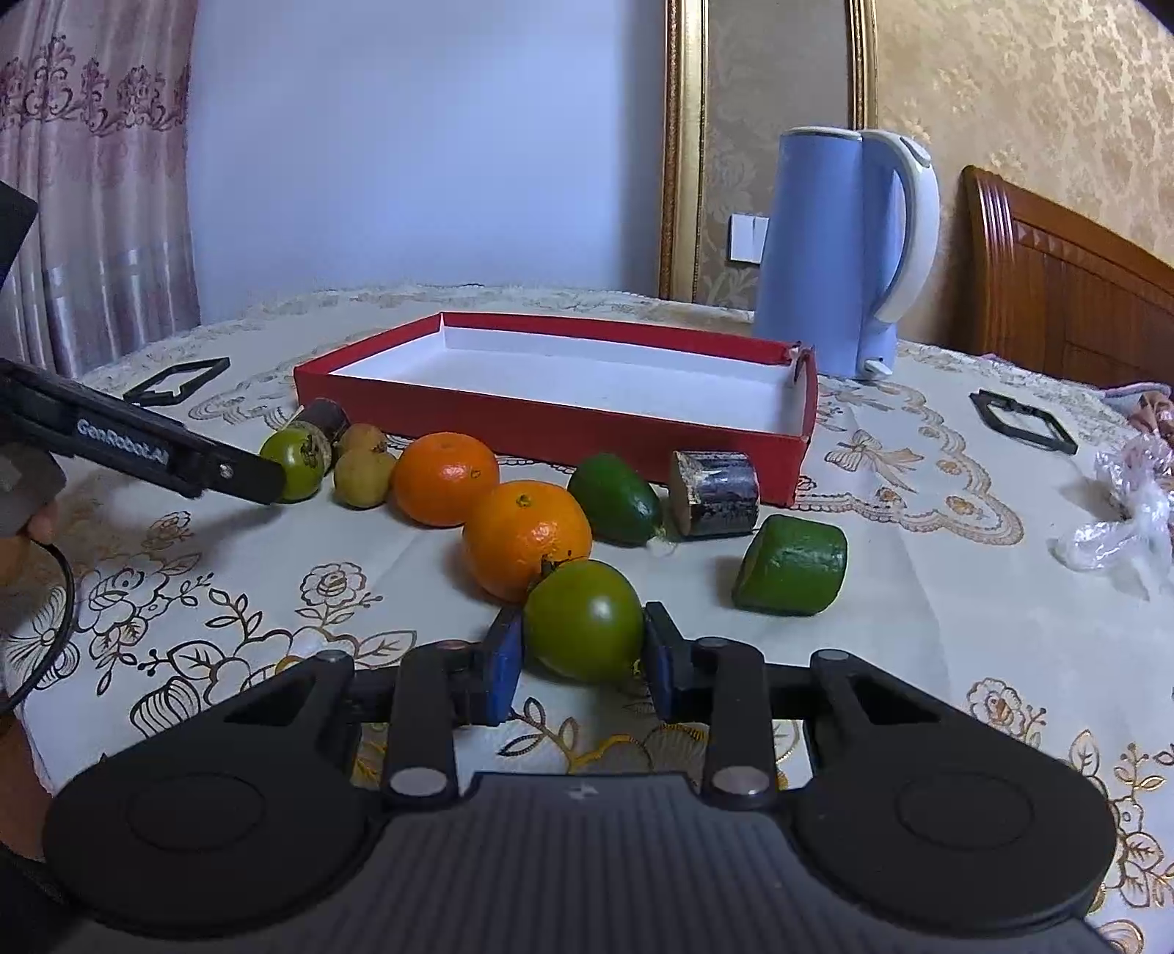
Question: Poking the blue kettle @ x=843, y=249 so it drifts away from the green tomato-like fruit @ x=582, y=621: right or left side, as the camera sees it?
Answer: Left

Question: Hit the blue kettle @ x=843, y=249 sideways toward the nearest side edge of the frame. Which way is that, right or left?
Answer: Right

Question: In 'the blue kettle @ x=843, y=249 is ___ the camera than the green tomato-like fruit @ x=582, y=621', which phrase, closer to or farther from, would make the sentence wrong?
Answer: Closer to

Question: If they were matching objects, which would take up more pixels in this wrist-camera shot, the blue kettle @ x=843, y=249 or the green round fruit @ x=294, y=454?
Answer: The green round fruit

